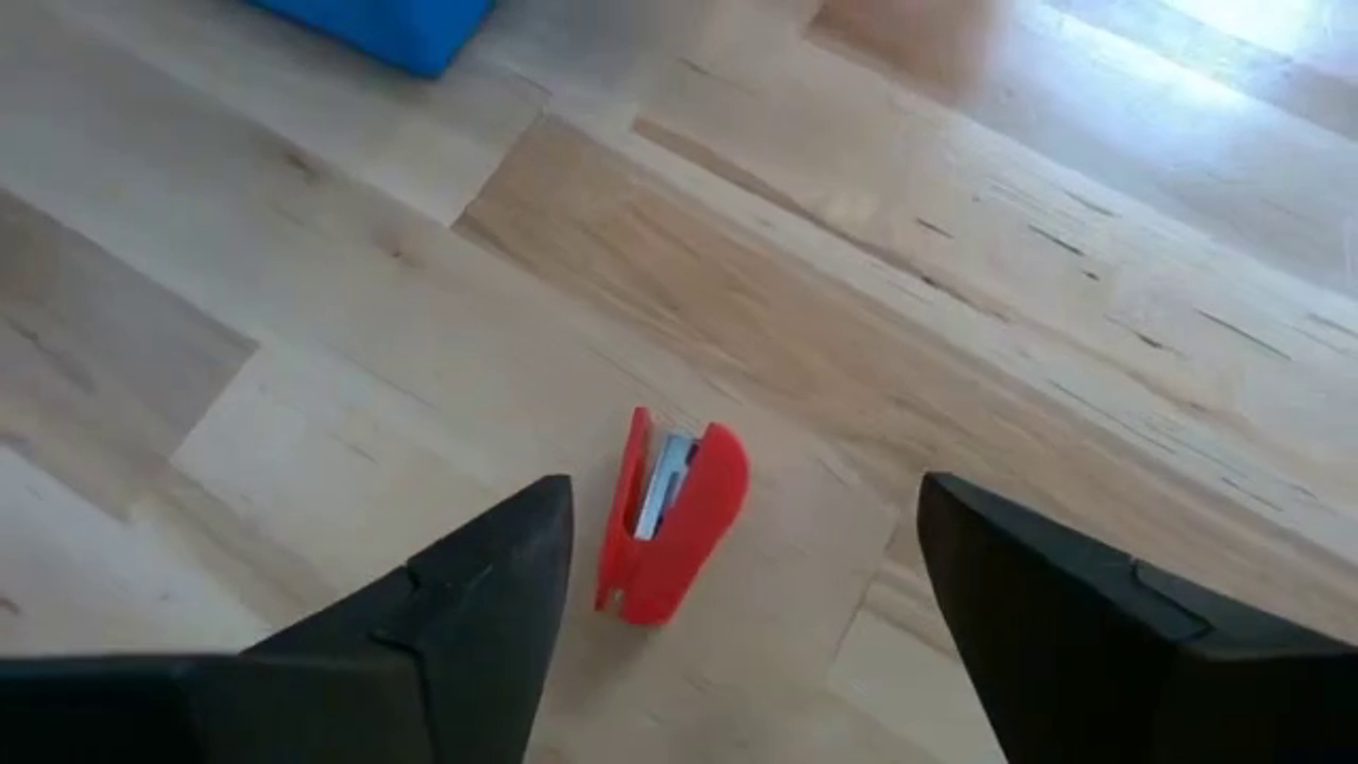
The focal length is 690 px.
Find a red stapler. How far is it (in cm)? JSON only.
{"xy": [675, 508], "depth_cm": 12.5}
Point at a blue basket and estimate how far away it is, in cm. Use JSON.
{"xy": [412, 32], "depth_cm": 15.4}
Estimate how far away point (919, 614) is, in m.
0.13
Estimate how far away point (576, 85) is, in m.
0.17
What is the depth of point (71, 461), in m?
0.14
